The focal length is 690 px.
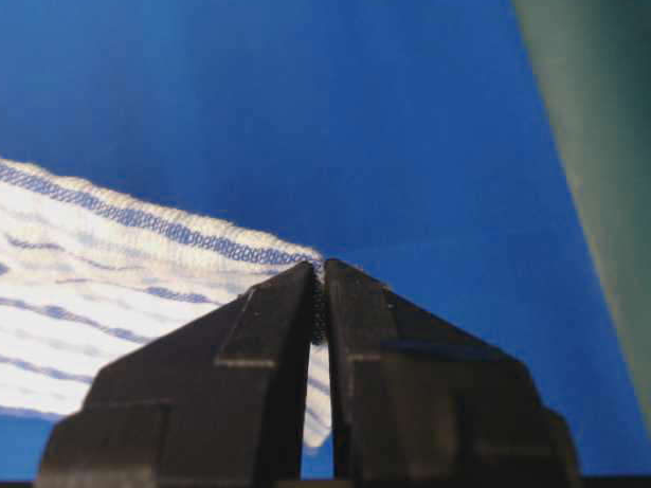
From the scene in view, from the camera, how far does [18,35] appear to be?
15.19 inches

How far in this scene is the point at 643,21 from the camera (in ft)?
1.517

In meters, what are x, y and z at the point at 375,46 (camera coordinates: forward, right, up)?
(0.436, 0.031, 0.125)

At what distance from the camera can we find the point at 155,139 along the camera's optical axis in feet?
1.254

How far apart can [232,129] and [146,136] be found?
4.8 cm

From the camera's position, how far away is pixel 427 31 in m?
0.449

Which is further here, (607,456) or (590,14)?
(590,14)

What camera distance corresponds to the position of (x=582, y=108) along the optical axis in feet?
1.453

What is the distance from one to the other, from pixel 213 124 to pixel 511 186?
0.183m

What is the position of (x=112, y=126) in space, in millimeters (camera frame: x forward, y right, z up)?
(379, -117, 65)

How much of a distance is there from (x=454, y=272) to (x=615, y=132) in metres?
0.149

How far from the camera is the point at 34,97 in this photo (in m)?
0.375

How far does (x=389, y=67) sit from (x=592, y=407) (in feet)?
0.771

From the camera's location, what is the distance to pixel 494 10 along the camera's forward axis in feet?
1.531

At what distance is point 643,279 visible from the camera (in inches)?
16.34
